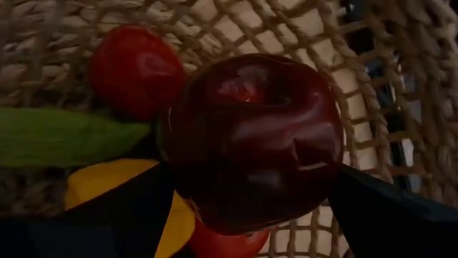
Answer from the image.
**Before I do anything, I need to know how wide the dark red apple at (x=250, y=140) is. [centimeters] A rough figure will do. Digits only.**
7

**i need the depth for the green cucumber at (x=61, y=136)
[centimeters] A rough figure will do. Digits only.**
14

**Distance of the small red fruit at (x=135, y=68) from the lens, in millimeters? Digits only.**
149

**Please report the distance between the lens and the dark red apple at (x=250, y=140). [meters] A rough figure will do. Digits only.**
0.08

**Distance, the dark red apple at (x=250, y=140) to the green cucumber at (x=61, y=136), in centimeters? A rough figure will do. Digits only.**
13

